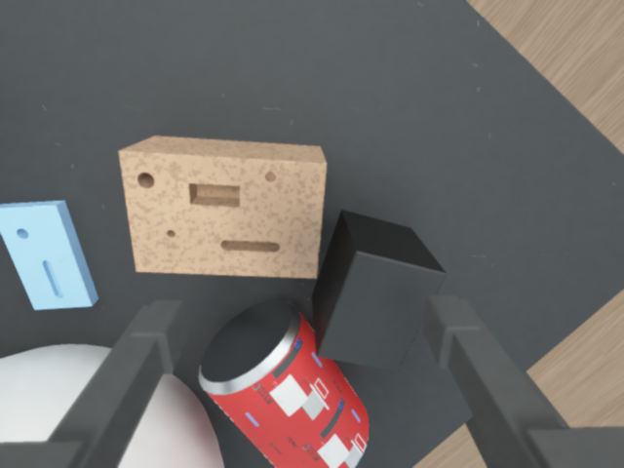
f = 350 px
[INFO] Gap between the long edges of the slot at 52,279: 5 millimetres
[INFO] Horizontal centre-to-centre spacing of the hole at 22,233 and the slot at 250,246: 144 millimetres
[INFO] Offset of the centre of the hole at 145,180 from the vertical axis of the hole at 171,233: 29 millimetres
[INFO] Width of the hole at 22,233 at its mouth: 7 millimetres
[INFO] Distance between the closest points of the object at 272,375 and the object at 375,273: 3 millimetres
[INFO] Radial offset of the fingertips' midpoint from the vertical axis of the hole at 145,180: 79 millimetres
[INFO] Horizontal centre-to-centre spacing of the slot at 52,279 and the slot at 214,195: 138 millimetres
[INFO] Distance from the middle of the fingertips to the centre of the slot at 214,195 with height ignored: 46 millimetres
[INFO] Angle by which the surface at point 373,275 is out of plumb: 90 degrees
